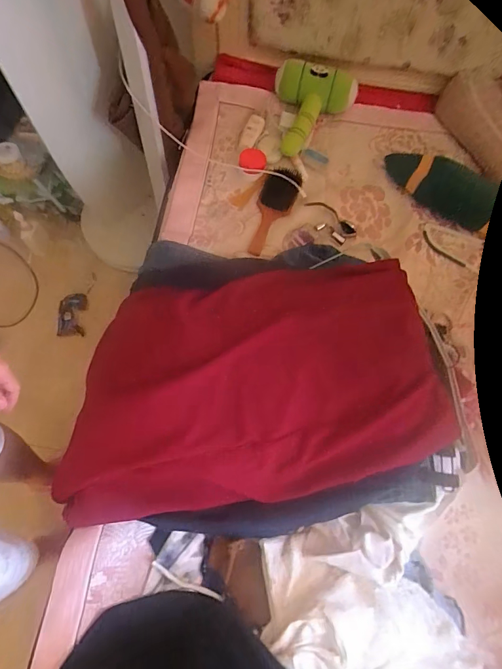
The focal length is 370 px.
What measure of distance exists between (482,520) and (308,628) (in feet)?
1.170

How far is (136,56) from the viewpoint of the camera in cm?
71.9

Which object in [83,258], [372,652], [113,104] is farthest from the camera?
[83,258]

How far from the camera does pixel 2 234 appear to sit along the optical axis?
1.265m

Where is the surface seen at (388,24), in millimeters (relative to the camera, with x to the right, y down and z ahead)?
(298, -673, 807)

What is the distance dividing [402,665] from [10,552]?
56.8 centimetres

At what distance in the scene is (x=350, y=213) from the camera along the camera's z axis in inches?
32.56

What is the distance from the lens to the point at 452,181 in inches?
32.58

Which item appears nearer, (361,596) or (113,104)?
(361,596)

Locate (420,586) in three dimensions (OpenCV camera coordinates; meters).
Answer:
(0.253, 0.377, 0.555)

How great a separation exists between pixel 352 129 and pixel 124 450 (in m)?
0.886

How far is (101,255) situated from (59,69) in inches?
22.37

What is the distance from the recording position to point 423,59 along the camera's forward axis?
2.834 ft

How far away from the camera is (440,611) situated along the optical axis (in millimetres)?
543

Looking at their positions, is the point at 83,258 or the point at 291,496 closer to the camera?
the point at 291,496

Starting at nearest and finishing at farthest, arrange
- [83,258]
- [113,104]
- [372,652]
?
[372,652] → [113,104] → [83,258]

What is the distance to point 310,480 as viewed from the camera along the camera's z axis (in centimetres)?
55.8

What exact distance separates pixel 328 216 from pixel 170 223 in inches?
13.57

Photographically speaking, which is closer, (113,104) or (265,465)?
(265,465)

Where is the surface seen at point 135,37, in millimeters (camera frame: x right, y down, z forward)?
(-211, -542, 678)

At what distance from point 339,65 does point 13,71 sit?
71.9 cm

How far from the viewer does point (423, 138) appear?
898 mm

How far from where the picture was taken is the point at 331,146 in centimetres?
91.5
